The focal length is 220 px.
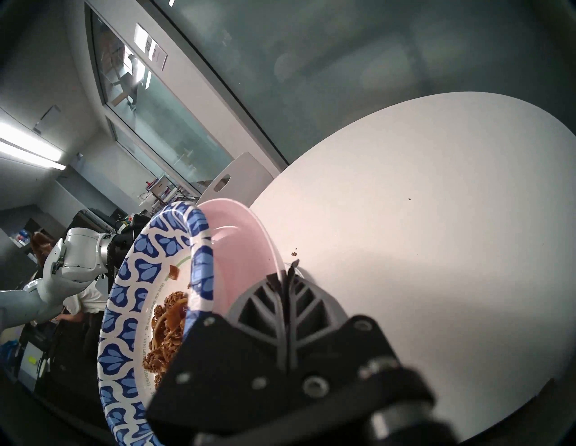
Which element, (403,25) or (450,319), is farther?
(403,25)

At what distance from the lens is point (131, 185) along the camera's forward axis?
210.06 inches

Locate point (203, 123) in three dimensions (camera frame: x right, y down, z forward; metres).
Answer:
(-0.590, -0.687, 1.527)

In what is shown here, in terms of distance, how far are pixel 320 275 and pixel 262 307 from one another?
32.5cm

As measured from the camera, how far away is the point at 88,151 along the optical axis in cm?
466.0

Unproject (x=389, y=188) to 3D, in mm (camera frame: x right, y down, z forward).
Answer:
(210, -60, 428)

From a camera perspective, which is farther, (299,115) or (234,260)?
(299,115)

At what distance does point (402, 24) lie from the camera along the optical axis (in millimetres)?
518

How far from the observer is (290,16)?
2.199 feet

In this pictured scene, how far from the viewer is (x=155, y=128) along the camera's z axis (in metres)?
2.66

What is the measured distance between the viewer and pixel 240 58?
95.1cm

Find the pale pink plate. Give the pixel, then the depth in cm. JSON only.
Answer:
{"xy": [246, 249], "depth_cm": 15.7}

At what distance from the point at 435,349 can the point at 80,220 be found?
6.14m

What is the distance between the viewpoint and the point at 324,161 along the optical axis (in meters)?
0.67

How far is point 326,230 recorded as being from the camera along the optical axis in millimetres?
465

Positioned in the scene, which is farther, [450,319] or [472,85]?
[472,85]

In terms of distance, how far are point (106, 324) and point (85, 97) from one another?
5.12 metres

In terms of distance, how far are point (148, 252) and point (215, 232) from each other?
79 millimetres
